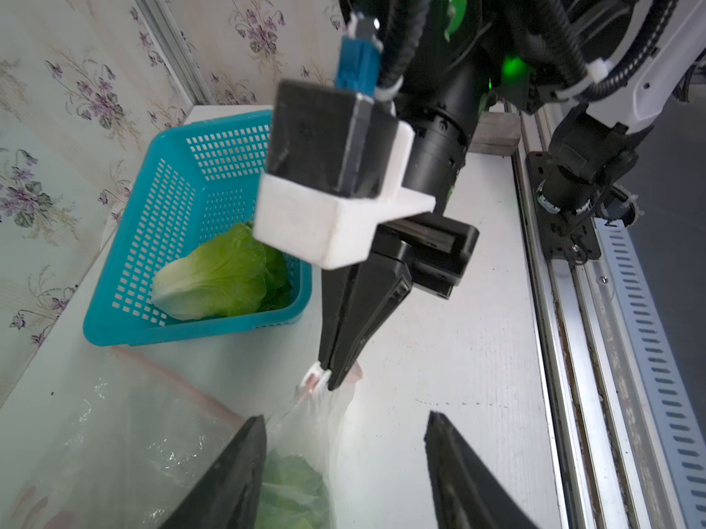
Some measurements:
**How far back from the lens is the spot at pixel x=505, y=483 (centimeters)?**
31.6 centimeters, roughly.

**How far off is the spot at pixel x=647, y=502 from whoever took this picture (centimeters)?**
About 29.9 centimeters.

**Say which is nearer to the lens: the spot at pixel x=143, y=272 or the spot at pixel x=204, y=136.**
The spot at pixel x=143, y=272, I think.

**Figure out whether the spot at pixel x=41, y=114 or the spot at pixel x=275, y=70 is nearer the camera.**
Going with the spot at pixel x=41, y=114.

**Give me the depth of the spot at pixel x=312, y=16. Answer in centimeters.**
About 59.9 centimeters.

